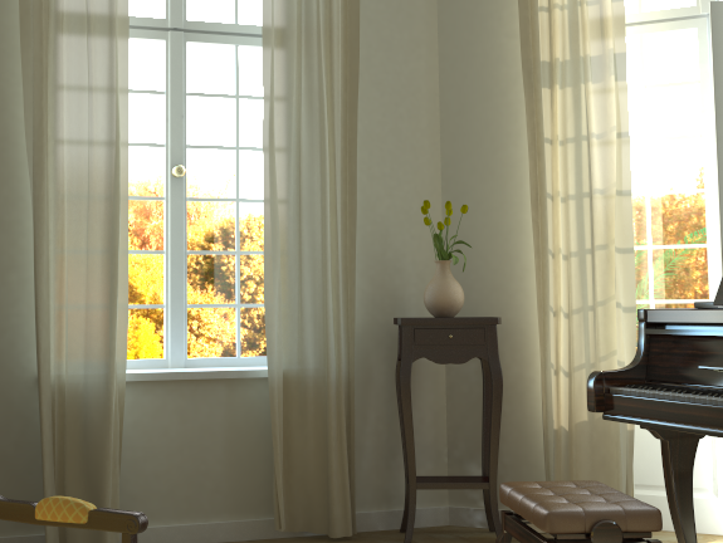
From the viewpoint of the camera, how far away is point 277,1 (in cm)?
577

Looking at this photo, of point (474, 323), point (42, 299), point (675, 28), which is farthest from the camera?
point (675, 28)

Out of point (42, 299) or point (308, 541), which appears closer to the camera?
point (42, 299)

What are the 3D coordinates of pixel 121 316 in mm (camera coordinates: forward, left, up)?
(5359, 1164, -217)

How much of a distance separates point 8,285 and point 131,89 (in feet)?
4.23

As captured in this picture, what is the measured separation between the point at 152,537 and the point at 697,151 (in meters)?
3.45

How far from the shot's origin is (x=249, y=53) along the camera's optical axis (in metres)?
6.17

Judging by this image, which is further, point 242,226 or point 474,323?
point 242,226

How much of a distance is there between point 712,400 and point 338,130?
2575 mm

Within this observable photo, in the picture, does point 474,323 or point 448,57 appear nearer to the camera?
point 474,323

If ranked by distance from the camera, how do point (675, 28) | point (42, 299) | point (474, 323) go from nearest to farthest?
1. point (42, 299)
2. point (474, 323)
3. point (675, 28)

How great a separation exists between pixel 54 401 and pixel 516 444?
7.93 ft

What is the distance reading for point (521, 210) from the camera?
19.9ft

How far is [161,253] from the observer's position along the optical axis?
593 cm

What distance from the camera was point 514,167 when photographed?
6071mm

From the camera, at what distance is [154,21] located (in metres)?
5.95

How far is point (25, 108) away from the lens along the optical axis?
206 inches

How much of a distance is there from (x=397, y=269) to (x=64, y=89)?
202cm

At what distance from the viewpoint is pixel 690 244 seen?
6.02m

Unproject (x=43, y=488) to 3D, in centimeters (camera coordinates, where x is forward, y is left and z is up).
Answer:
(513, 147, -100)

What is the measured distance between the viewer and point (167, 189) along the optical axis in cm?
594

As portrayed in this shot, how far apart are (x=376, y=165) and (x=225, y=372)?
1.40 m

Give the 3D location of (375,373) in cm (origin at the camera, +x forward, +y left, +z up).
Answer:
(604, -7, -55)
